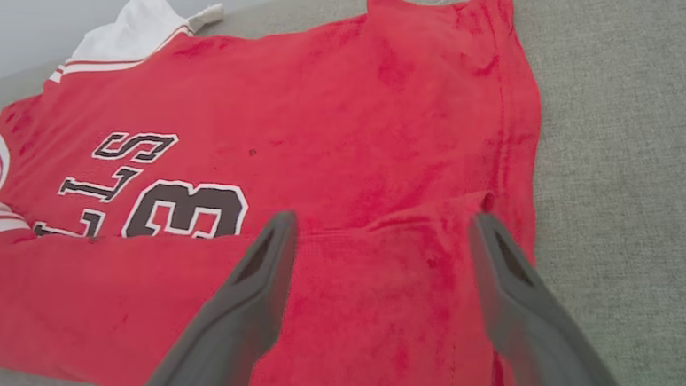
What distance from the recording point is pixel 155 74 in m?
0.34

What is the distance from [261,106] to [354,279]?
5.33 inches

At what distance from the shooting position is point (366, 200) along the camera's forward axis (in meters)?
0.21

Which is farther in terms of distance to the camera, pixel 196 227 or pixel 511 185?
pixel 196 227

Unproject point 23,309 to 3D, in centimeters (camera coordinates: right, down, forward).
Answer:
(-17.1, 6.2, 25.2)

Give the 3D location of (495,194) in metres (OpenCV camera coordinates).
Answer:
(0.065, 0.001, 0.184)

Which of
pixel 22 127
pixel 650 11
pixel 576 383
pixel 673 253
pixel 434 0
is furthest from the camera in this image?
pixel 22 127

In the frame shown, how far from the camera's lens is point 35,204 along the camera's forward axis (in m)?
0.32

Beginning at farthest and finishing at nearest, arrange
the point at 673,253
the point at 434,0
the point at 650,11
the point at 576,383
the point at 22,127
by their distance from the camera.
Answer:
the point at 22,127, the point at 434,0, the point at 650,11, the point at 673,253, the point at 576,383

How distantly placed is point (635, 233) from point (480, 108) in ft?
0.28

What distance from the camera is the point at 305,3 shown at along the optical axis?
33.9cm

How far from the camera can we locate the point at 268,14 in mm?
347

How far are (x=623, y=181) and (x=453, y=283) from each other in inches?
3.41

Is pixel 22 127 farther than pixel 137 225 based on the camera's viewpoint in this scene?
Yes

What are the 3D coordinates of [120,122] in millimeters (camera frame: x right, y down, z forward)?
(-161, -52, 327)

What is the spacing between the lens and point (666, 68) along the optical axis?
0.20 meters

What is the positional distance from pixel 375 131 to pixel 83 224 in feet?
0.62

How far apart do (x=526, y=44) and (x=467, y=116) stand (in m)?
0.07

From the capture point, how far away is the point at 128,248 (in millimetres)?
251

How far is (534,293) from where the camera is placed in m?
0.09

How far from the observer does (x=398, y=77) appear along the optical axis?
237 millimetres

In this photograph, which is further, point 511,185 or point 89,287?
point 89,287

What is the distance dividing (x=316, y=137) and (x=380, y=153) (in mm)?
42
